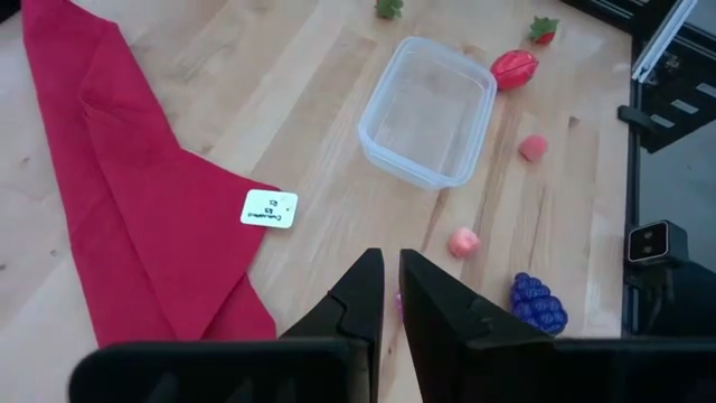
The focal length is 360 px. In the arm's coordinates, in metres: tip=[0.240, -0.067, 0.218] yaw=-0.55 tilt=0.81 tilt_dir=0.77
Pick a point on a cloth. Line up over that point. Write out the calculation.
Cloth: pixel (165, 247)
Spot straight below the gripper: (306, 335)
Error right in the picture ≈ -0.125 m
Error up in the picture ≈ 0.068 m
Picture right, in the arm's axes = (cos(yaw), sin(yaw)) = (cos(-0.55), sin(-0.55)) = (0.853, -0.523)
Picture up, in the arm's axes = (-sin(yaw), cos(yaw)) = (0.523, 0.853)
Move = error right × picture right + error up × picture up = -0.125 × (0.853, -0.523) + 0.068 × (0.523, 0.853) = (-0.071, 0.123) m
Target = tip + move = (0.240, -0.067) + (-0.071, 0.123) = (0.169, 0.056) m
Distance to move = √((-0.071)² + 0.123²) = 0.142 m
Lined up already (within 0.02 m)? 0.142 ≥ 0.02, so no
